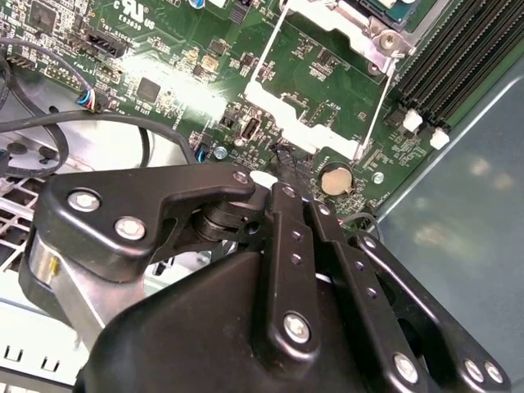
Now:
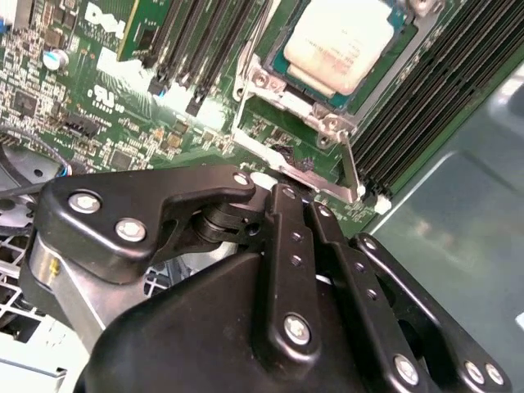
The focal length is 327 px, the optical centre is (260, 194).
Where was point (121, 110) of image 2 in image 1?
[151, 26]
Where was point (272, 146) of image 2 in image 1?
[318, 71]
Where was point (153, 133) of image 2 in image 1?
[186, 55]
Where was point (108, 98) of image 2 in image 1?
[137, 11]
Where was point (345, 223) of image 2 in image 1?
[389, 168]
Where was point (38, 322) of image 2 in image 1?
hidden
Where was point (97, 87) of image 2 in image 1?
out of view
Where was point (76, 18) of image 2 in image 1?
out of view
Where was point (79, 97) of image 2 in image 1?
[104, 10]
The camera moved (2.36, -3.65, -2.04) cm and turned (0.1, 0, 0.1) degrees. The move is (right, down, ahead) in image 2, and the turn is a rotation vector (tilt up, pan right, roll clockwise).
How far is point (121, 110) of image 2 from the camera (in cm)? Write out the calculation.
Match in image 1: (151, 26)
Lens distortion: small
With the camera's turn undone = (151, 26) rotated by (-0.1, 0, -0.1) degrees = (151, 27)
Shift in y = 27 − 110 = -83 px
Pixels from centre = 27 − 194 = -167 px
Depth = (focal length × move down − pixels from centre × move ahead) ÷ shift = (327 × (-3.65) − (-167) × (-2.04)) ÷ (-83) = (-1193.55 − 340.68) ÷ (-83) = -1534.23 ÷ (-83) = 18.5 cm
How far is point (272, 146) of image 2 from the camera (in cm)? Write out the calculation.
Match in image 1: (318, 71)
Lens distortion: small
With the camera's turn undone = (318, 71) rotated by (-0.1, 0, -0.1) degrees = (318, 72)
Shift in y = 72 − 146 = -74 px
Pixels from centre = 72 − 194 = -122 px
Depth = (focal length × move down − pixels from centre × move ahead) ÷ shift = (327 × (-3.65) − (-122) × (-2.04)) ÷ (-74) = (-1193.55 − 248.88) ÷ (-74) = -1442.43 ÷ (-74) = 19.5 cm
